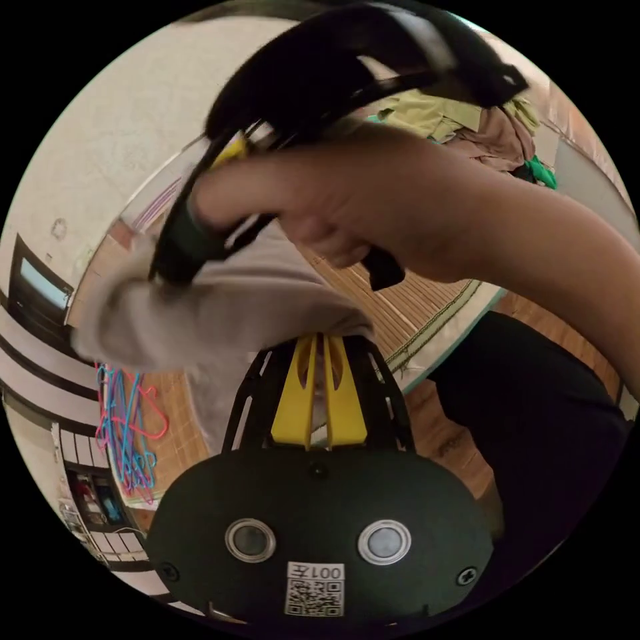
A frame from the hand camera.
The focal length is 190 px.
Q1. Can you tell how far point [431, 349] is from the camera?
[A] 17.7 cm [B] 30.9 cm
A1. [A]

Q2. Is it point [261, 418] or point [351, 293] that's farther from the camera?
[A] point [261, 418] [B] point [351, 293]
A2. [B]

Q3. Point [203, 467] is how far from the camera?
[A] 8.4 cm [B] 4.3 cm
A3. [B]

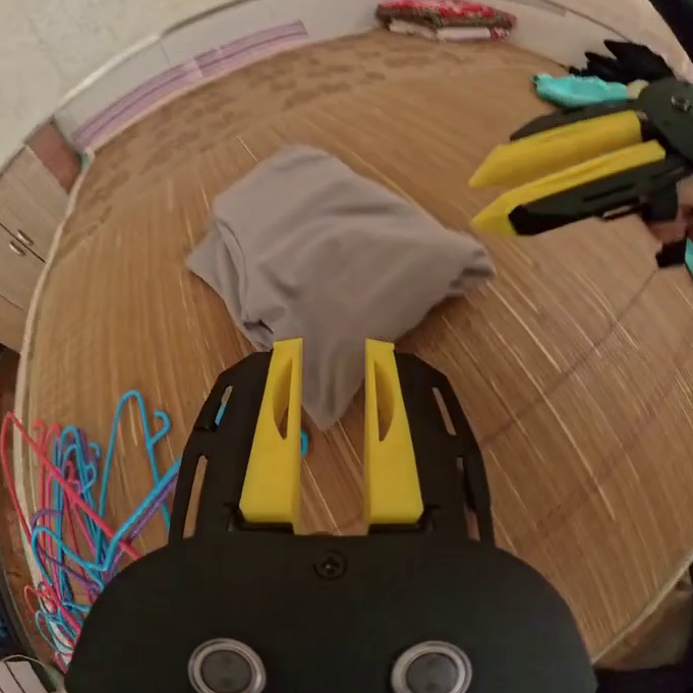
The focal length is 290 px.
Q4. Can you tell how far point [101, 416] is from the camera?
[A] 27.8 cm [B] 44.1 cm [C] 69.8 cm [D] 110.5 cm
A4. [A]

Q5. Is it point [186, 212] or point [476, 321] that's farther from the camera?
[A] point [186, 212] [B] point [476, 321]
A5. [A]

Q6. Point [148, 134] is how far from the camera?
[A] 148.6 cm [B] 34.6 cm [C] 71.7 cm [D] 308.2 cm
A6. [C]

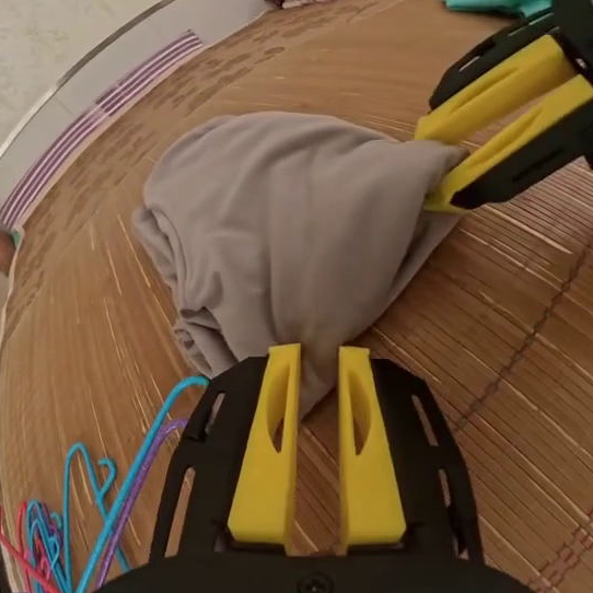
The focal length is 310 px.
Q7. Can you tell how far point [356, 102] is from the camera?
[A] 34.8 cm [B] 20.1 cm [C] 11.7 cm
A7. [A]

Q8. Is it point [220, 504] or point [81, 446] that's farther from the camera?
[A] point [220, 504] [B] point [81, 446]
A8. [B]

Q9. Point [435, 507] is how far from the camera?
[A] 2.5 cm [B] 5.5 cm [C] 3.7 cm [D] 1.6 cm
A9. [B]

